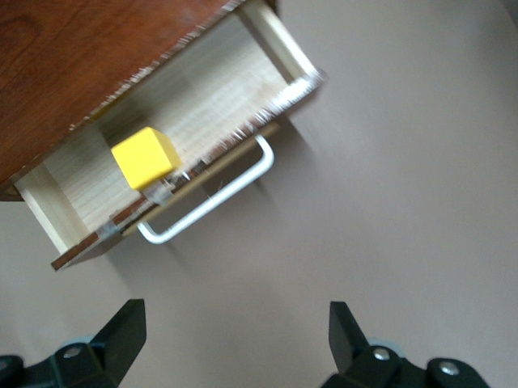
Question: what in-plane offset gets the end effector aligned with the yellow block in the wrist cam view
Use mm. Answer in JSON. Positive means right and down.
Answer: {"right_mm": -102, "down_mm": -80}

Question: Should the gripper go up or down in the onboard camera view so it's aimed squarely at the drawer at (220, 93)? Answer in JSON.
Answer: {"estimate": "up"}

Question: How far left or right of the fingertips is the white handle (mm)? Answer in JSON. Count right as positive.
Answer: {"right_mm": 9}

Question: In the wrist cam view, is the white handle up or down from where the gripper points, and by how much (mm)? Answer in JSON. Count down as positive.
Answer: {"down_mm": -67}

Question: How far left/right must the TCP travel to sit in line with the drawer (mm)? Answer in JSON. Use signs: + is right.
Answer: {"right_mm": -33}

